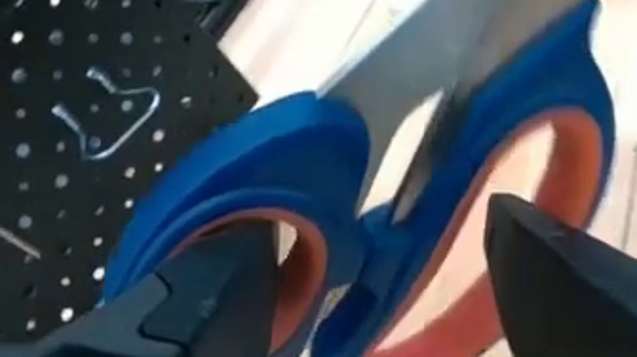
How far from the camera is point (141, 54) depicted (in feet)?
1.077

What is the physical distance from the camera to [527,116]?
0.362 feet

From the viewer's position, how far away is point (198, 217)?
0.091 m

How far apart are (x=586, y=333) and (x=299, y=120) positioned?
0.161 ft

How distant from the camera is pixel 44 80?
0.979 feet

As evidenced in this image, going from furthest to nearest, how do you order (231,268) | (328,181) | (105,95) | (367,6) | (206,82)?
(367,6) → (206,82) → (105,95) → (328,181) → (231,268)

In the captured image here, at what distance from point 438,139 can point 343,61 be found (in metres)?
0.304

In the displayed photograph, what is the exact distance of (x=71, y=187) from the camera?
318mm

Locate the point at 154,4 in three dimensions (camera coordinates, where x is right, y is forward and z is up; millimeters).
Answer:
(-89, 330, 95)

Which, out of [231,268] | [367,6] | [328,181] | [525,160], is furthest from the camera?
[367,6]

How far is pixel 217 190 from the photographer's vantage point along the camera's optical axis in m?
0.092

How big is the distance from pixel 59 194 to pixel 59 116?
3.9cm

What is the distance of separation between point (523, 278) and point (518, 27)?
40mm

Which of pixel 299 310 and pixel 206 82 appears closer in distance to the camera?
pixel 299 310

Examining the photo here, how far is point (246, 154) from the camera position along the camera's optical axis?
0.301 ft

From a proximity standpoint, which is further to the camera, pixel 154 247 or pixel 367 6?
pixel 367 6

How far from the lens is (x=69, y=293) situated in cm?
32.9

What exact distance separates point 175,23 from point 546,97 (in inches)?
10.52

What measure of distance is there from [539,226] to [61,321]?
297mm

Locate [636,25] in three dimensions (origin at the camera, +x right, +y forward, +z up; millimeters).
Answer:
(160, 298, 77)

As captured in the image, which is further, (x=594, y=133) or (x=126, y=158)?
(x=126, y=158)

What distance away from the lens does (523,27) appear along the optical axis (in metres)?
0.099

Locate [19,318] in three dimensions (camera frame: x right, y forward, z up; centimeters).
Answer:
(-14.6, 31.3, -6.8)
